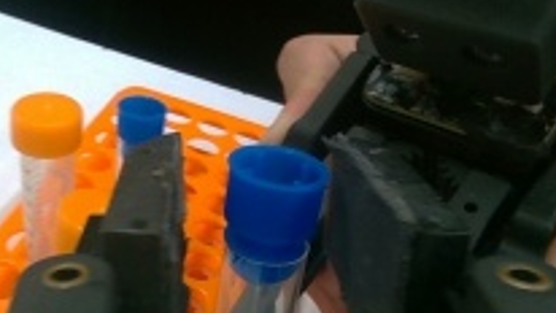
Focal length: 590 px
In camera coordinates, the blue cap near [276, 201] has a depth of 9cm.
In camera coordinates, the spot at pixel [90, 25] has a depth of 117cm.
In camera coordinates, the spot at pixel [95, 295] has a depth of 6cm.
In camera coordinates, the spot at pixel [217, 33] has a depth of 111cm.
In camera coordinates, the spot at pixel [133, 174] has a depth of 9cm.
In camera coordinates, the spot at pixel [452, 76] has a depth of 15cm.
